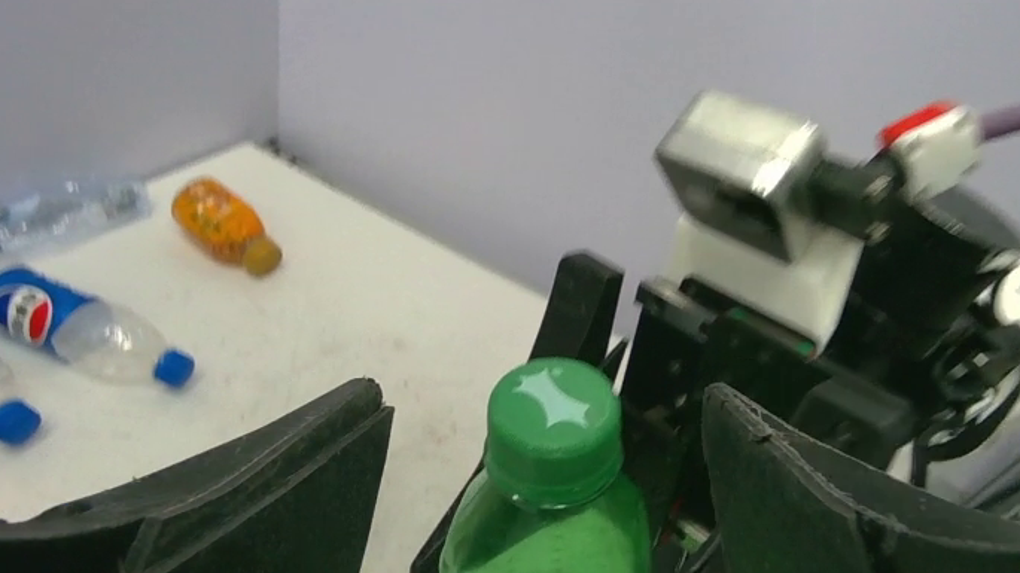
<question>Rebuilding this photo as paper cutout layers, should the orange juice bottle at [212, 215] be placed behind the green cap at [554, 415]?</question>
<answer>yes</answer>
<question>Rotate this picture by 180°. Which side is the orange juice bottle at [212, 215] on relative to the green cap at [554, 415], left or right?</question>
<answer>right</answer>
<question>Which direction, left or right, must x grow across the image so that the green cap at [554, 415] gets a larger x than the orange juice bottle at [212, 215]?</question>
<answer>right</answer>
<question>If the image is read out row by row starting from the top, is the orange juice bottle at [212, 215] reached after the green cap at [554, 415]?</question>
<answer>no</answer>
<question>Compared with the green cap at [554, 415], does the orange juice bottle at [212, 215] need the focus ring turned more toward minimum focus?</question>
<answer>no</answer>
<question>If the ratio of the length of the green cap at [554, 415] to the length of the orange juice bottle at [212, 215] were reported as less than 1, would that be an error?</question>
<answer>no</answer>
